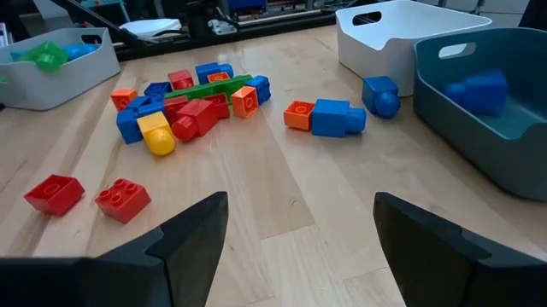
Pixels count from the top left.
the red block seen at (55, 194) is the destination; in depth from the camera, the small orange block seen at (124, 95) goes closer
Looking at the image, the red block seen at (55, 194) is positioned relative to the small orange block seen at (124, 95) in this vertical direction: down.
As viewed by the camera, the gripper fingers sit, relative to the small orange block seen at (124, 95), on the right.
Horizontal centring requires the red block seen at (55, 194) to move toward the right.
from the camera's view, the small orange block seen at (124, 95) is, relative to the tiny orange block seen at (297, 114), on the left.
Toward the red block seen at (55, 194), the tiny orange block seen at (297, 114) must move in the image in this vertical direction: down.
